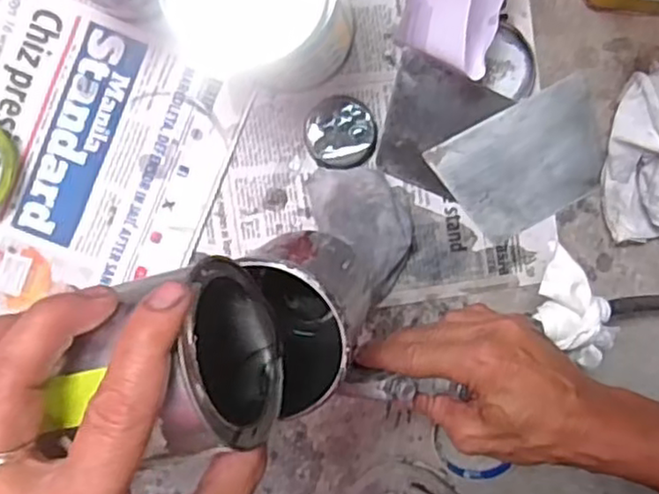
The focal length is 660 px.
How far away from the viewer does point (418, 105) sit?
0.53m

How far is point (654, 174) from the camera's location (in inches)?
19.75

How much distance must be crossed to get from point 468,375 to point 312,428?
26.3 centimetres

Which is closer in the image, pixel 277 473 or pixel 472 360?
pixel 472 360

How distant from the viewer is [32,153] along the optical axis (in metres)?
0.58

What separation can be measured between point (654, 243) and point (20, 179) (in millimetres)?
523

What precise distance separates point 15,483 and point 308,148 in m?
0.37

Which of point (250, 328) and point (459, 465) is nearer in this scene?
point (250, 328)

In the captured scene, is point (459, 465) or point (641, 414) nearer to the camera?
point (641, 414)

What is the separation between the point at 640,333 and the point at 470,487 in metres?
0.20

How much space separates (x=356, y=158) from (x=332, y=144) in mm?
23

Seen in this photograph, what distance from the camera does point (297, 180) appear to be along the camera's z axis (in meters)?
0.56

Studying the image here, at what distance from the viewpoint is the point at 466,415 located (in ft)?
1.24

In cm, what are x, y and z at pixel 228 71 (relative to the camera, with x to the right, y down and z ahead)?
(-7.5, -14.0, 55.6)

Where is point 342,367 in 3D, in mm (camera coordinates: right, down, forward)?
(9, 56, 316)

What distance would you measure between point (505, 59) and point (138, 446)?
1.392ft

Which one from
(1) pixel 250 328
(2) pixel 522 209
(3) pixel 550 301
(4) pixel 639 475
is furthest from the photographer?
(2) pixel 522 209

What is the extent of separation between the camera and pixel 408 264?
56.2cm

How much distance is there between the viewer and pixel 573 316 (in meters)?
0.45

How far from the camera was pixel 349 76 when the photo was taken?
550 mm

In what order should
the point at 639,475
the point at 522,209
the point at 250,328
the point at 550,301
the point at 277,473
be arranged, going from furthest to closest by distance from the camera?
1. the point at 277,473
2. the point at 522,209
3. the point at 550,301
4. the point at 639,475
5. the point at 250,328

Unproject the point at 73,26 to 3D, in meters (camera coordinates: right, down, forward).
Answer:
(-0.192, -0.174, 0.571)

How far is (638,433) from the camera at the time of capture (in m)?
0.34
